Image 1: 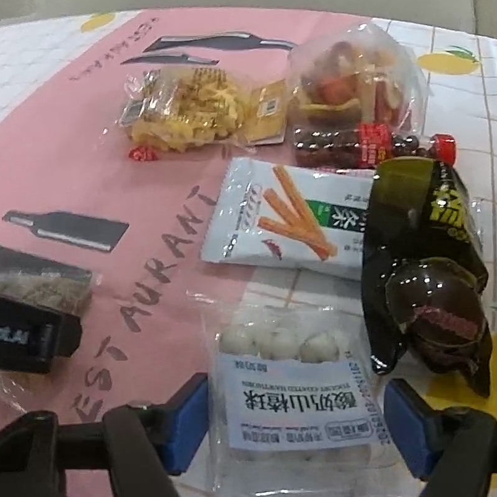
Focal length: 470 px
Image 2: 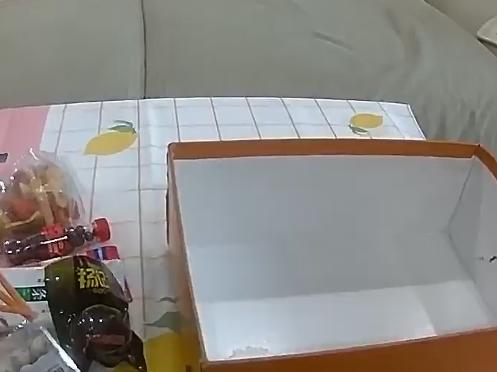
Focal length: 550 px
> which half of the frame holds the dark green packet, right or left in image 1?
right
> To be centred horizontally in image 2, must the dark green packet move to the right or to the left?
right
